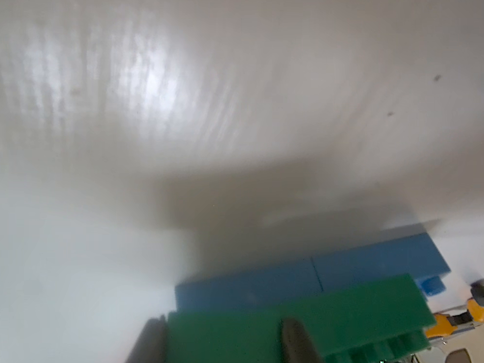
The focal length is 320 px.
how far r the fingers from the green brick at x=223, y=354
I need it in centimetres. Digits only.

1.5

